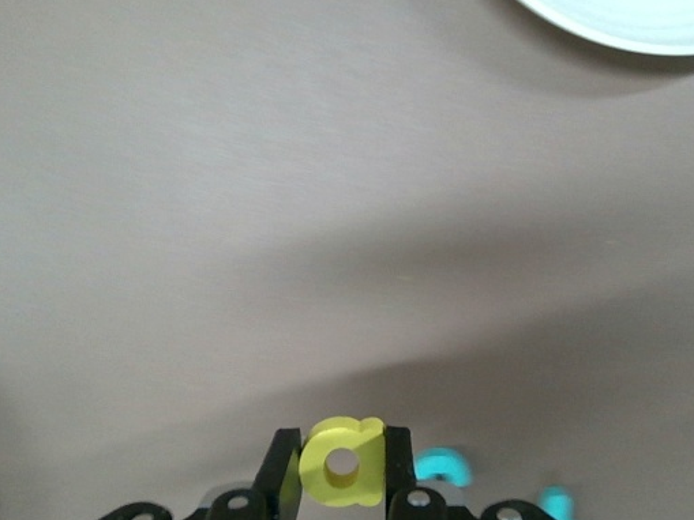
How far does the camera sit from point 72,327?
0.243m

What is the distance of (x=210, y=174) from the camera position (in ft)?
0.753

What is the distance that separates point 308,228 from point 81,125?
0.106 meters

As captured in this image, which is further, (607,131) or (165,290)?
(165,290)

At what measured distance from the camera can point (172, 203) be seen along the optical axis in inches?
9.15

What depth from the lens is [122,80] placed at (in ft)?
0.742

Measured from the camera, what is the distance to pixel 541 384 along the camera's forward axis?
0.764 feet

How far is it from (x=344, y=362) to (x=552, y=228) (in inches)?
4.28

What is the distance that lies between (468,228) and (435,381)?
0.071m

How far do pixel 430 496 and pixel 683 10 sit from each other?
206 millimetres

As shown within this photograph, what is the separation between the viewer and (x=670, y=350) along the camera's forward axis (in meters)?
0.227

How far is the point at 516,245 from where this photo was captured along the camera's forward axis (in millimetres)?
225

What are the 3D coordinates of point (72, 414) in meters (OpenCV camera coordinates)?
(-0.126, 0.072, 0.249)

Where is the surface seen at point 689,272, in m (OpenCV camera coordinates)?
(0.149, 0.006, 0.221)

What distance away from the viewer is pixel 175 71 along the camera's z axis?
0.224 meters

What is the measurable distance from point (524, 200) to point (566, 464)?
12.4 cm

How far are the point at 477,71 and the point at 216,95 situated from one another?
0.360 ft

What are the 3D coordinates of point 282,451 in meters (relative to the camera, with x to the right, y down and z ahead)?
(-0.018, 0.053, 0.147)

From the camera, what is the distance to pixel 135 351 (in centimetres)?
24.3
